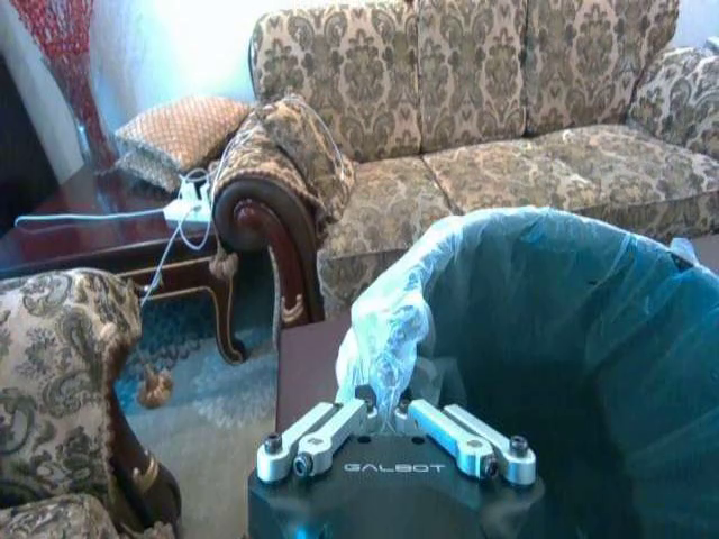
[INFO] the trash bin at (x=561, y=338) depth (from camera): 24.7 centimeters
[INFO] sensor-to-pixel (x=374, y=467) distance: 12.4 centimeters
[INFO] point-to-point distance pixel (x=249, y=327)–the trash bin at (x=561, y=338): 155.3 centimeters
